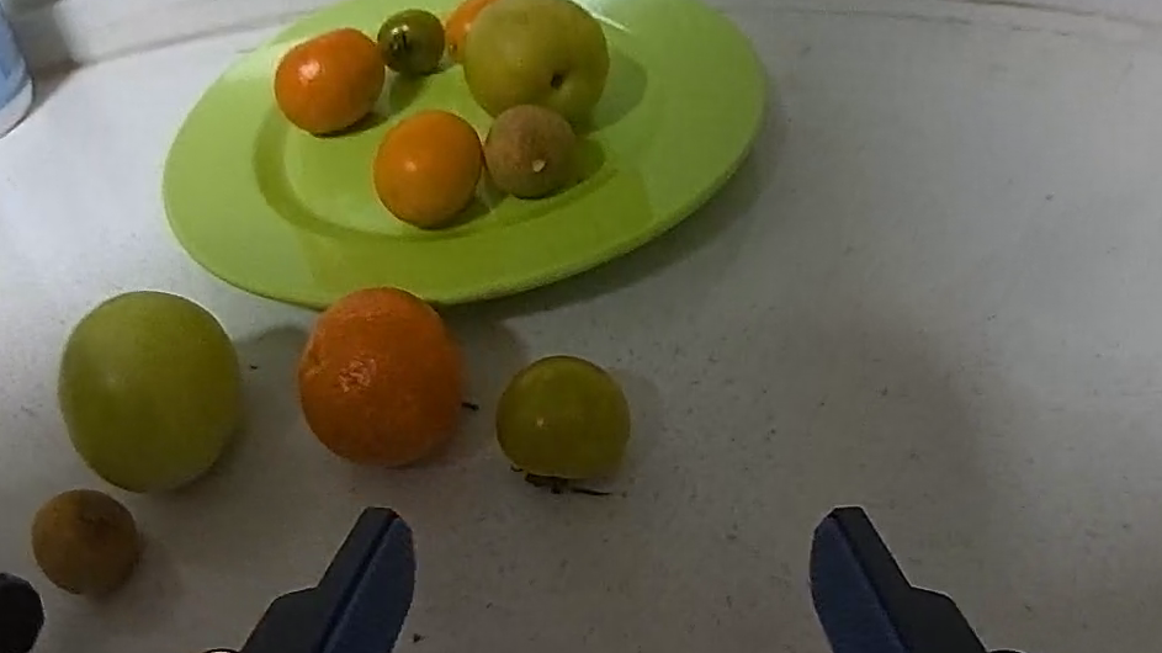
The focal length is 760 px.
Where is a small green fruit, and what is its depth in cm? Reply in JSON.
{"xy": [560, 417], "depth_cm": 16.2}
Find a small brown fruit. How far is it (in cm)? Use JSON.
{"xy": [83, 543], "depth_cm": 14.2}
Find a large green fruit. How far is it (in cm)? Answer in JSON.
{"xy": [148, 392], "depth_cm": 14.8}
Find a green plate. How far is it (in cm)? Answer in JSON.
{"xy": [674, 180], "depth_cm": 22.1}
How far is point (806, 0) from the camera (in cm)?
34.7
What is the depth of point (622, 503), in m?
0.17
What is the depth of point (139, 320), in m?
0.15
